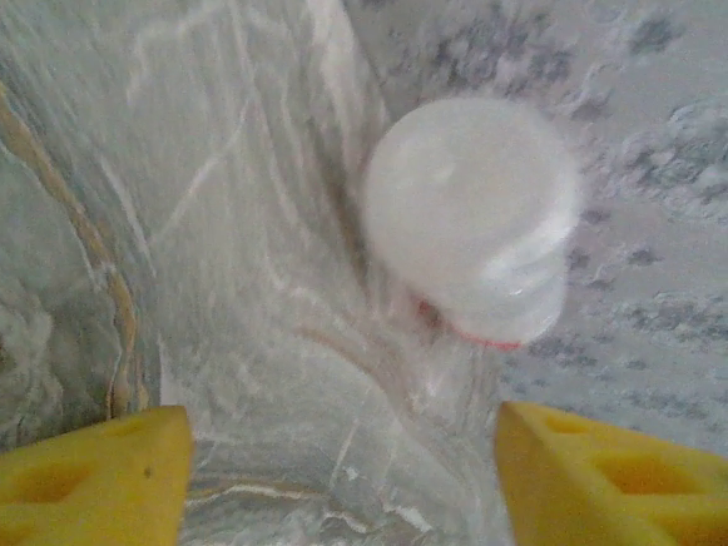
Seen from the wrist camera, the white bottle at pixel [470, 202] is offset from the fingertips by thirty-seven millimetres right.
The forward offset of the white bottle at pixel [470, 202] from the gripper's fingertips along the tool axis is sixty-two millimetres.
